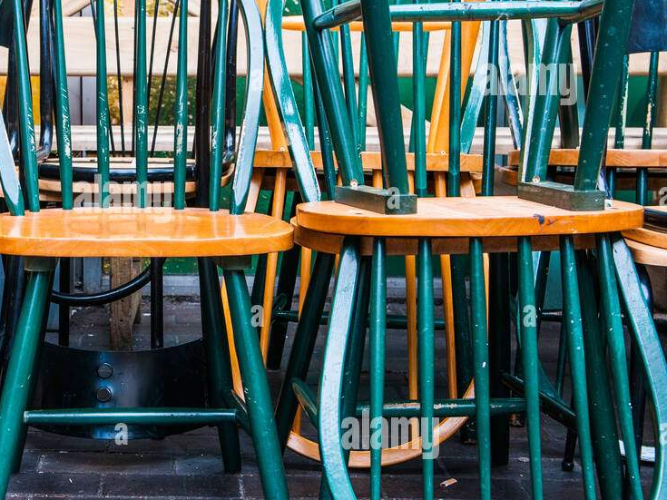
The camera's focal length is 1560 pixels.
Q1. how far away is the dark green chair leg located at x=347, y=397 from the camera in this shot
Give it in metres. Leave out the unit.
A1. 2.07

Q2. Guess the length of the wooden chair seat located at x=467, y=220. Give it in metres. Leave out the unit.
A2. 0.43

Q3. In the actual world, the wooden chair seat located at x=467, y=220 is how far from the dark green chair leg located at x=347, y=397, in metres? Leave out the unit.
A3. 0.31

